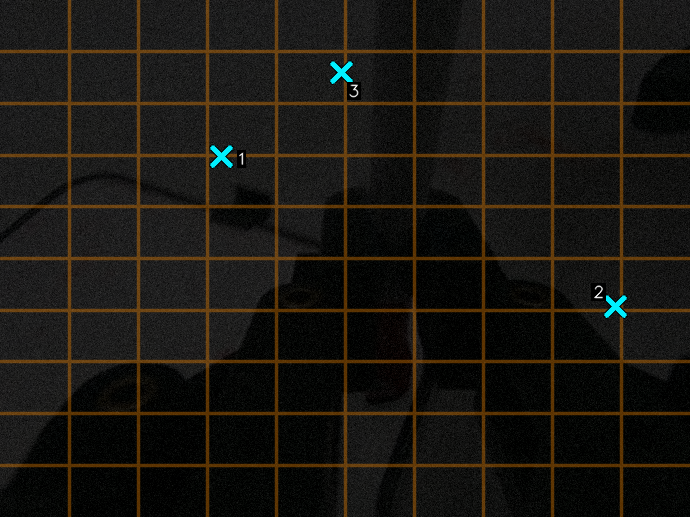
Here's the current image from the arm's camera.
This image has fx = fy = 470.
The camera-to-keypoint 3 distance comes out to 10 inches.
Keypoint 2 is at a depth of 6 inches.
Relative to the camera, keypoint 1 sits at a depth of 8 inches.
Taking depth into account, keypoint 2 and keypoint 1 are 7 inches apart.
